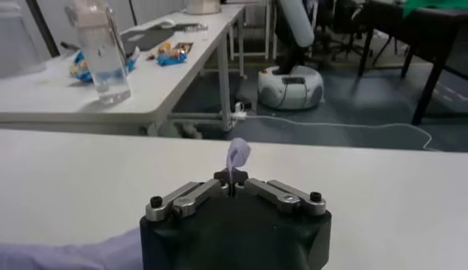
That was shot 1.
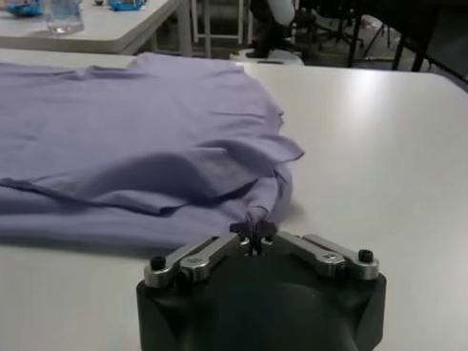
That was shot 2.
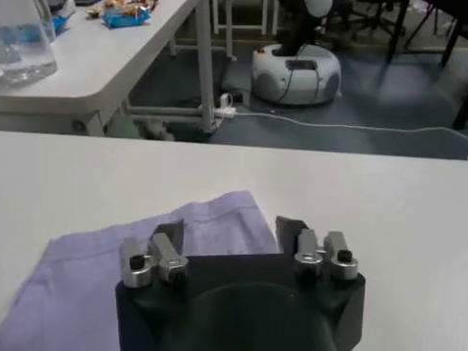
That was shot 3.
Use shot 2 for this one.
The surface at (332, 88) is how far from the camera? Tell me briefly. That's 0.469 meters.
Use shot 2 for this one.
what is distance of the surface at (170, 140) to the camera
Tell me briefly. Somewhere near 0.332 meters.
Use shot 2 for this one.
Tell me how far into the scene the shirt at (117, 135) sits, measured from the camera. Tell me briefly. I'd say 0.342 meters.
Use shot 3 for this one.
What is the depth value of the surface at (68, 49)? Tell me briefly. 0.549 meters or so.
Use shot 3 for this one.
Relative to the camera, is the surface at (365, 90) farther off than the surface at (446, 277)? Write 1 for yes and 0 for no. 1
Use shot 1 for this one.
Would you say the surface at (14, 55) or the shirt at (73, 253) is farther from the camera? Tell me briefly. The surface at (14, 55) sits farther back.
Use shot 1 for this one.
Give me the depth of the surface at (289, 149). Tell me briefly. About 0.366 meters from the camera.
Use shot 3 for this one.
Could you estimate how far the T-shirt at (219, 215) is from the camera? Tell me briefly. Looks like 0.239 meters.
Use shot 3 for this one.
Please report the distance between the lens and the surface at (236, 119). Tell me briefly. That's 1.906 meters.
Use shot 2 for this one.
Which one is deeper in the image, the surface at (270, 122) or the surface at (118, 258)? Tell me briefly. The surface at (270, 122), I'd say.
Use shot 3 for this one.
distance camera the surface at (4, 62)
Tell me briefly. Depth: 0.423 meters.
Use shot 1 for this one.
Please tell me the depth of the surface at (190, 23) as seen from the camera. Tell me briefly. About 1.452 meters from the camera.
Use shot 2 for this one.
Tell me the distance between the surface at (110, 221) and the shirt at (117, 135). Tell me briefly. They're about 0.131 meters apart.
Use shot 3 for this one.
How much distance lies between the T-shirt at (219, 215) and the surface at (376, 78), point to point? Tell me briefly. Around 2.496 meters, point to point.
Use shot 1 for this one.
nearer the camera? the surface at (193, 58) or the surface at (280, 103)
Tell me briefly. The surface at (193, 58), by the look of it.
